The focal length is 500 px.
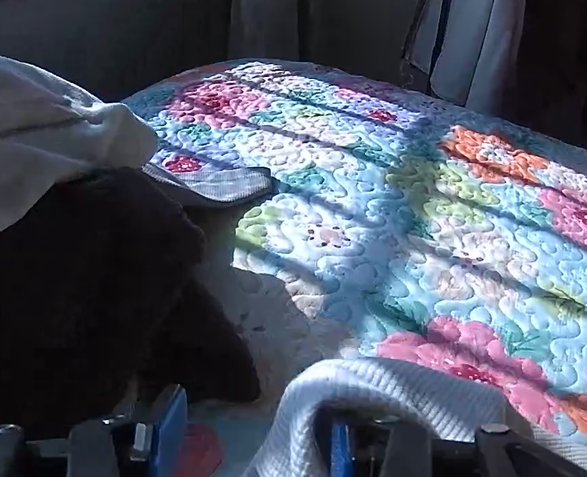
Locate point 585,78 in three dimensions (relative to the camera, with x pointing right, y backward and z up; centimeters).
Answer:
(65.8, -95.9, 36.7)

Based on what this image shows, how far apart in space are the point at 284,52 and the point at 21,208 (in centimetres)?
106.4

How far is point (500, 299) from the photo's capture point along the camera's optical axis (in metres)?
0.466

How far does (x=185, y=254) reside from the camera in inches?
13.59

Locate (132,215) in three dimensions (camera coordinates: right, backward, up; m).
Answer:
(-0.110, -0.336, 0.017)

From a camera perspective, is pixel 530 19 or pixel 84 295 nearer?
pixel 84 295

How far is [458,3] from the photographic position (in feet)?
3.362

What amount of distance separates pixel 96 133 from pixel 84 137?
0.042 ft

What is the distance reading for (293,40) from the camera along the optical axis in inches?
48.25

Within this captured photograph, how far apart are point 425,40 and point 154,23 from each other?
2.221ft

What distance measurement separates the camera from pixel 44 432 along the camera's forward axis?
0.824 ft

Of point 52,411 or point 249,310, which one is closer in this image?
point 52,411

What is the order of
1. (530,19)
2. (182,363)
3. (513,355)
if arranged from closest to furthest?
(182,363) → (513,355) → (530,19)

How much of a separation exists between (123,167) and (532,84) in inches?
38.77

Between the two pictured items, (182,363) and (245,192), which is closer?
(182,363)

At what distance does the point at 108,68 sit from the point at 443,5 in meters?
0.806

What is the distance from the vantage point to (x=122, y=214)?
1.086ft

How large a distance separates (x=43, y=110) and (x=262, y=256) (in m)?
0.238

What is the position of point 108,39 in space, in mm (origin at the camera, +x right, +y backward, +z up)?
(-420, -1066, 475)

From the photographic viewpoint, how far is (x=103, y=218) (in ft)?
1.047

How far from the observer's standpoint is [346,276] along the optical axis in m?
0.468

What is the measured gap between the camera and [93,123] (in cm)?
37.9

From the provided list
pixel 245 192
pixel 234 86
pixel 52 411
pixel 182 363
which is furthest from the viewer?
pixel 234 86
